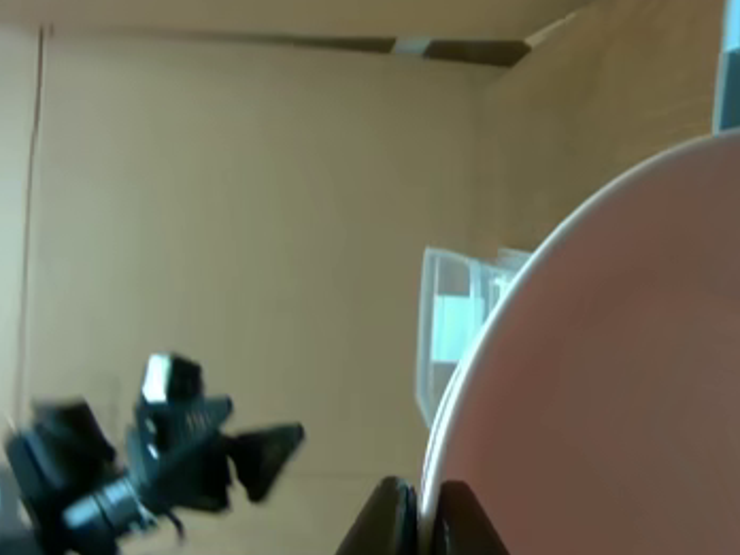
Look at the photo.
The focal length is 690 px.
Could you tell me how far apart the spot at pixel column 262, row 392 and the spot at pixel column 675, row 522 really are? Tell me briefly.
Best guess: 100.5cm.

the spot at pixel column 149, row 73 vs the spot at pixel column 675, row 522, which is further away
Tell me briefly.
The spot at pixel column 149, row 73 is the farther one.

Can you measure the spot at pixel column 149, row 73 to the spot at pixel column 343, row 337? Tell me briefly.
approx 49.4cm

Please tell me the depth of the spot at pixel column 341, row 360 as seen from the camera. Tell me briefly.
110.3cm or so.

